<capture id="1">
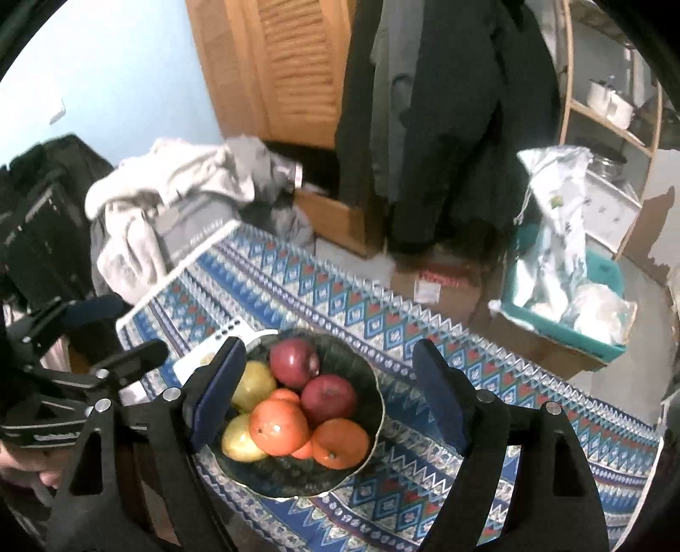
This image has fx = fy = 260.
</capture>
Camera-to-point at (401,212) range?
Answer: Looks like 53.8 centimetres.
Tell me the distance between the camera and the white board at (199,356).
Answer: 39.4 centimetres or so.
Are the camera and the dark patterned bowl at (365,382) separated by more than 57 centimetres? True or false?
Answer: false
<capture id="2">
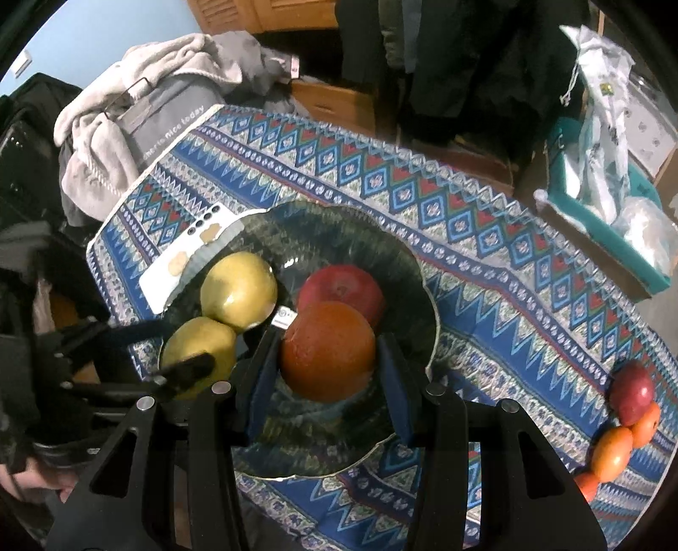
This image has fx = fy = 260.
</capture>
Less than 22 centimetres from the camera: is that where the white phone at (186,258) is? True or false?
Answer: false
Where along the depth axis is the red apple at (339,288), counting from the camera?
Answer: Looks like 18.7 centimetres.
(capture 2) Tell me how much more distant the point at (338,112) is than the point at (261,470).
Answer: The point at (338,112) is farther by 54.9 centimetres.
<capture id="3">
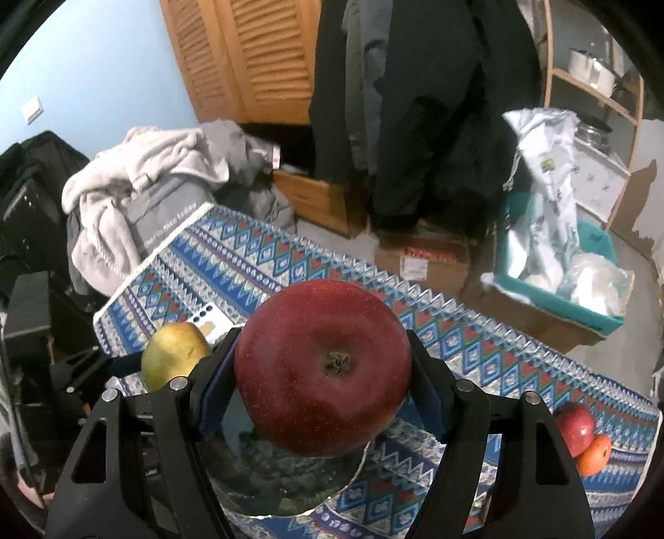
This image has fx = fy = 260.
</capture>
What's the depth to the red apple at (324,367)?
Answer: About 7.3 centimetres.
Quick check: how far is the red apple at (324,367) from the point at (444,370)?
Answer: About 4.3 centimetres.
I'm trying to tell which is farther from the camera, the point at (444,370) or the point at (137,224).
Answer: It's the point at (137,224).
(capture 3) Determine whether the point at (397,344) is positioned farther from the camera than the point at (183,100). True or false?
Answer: false
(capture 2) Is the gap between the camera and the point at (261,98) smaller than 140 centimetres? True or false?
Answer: true
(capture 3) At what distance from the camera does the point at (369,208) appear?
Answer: 85.9 centimetres.
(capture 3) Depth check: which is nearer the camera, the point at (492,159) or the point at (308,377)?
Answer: Looks like the point at (308,377).
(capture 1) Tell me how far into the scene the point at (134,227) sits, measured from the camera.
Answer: About 44.7 centimetres from the camera.
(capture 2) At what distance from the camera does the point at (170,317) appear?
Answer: The point at (170,317) sits about 22.2 centimetres away.
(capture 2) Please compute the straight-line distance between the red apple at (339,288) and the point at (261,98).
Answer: I get 74.8 centimetres.
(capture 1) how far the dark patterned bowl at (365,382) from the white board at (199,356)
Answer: About 28.0 centimetres.
